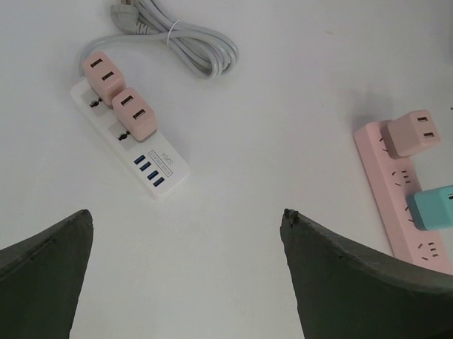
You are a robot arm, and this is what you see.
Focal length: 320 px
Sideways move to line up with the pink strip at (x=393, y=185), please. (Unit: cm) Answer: right 23.3
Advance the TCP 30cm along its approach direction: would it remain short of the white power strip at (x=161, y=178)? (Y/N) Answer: N.
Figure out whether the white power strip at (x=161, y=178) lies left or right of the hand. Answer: left
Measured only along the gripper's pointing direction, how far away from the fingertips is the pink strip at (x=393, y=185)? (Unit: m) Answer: 0.141
